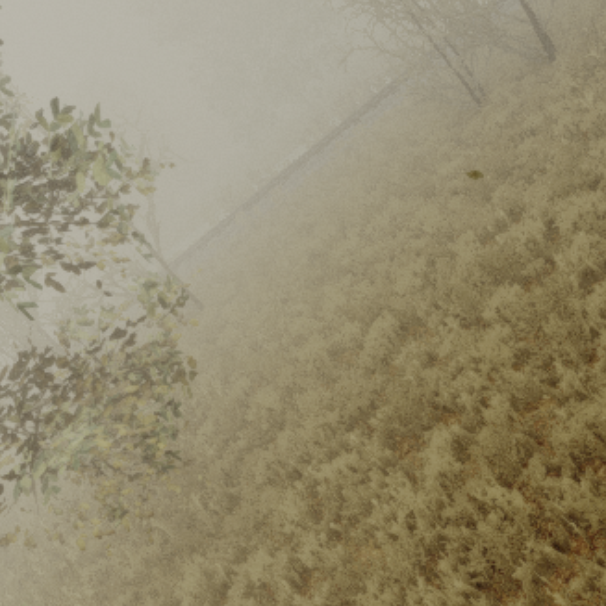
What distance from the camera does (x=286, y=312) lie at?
13.6 m

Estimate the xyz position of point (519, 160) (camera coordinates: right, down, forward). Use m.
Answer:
(3.93, -2.67, 11.04)

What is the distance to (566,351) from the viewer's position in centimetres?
635

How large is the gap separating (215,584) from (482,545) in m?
3.54

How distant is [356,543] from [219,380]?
5.97 metres

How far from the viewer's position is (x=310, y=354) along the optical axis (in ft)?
35.3

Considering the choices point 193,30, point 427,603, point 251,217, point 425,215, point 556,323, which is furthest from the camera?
point 193,30

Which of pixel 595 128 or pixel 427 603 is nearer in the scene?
pixel 427 603

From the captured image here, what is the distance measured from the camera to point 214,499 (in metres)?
8.88

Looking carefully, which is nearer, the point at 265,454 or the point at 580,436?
the point at 580,436

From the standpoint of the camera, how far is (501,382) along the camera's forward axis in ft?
21.6

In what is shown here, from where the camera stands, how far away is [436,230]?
437 inches

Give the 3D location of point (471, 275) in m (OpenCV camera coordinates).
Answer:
(2.30, -0.43, 8.46)

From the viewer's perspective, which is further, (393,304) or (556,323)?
(393,304)

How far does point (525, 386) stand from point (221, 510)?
470 centimetres

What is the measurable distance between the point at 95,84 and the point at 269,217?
34.9m

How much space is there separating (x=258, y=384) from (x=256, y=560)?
5.44 meters

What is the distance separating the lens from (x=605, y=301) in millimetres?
6715

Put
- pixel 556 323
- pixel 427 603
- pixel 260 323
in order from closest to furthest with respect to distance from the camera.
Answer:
pixel 427 603 < pixel 556 323 < pixel 260 323

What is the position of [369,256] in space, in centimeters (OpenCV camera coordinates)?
(130, -99, 1211)

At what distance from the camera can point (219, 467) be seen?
926cm
